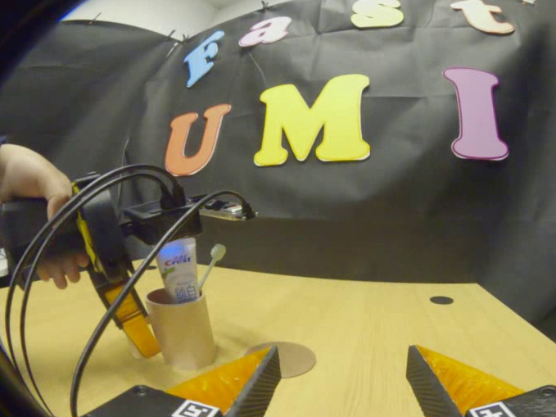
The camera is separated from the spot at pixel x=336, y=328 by 38.8 cm.
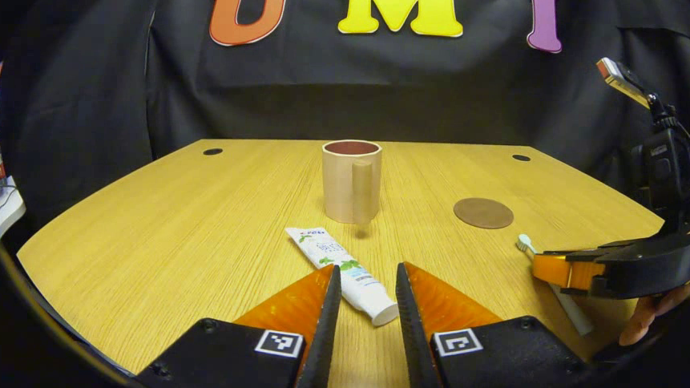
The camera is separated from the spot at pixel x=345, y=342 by 16.2 cm.
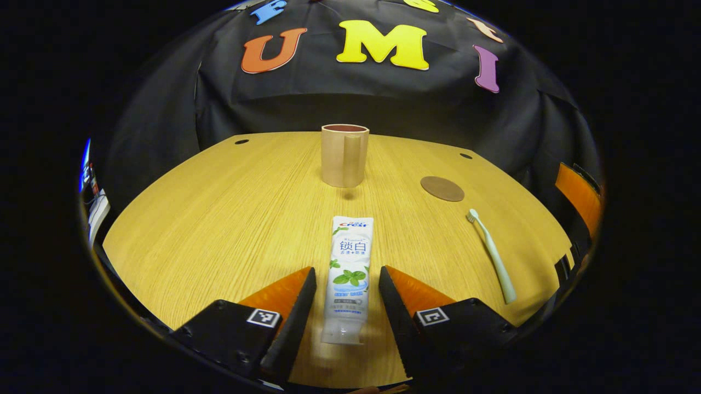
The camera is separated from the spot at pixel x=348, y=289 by 13.0 cm.
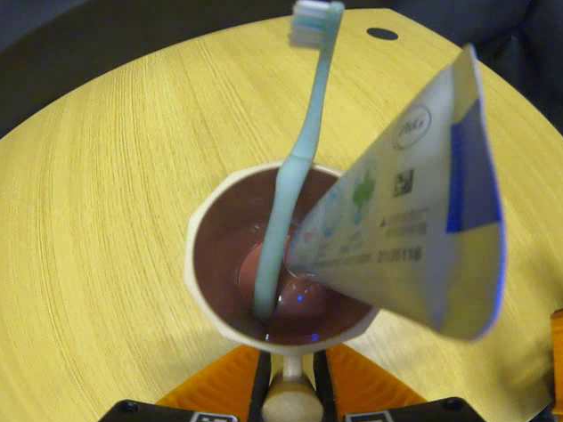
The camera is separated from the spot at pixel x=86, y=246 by 23.0 cm.
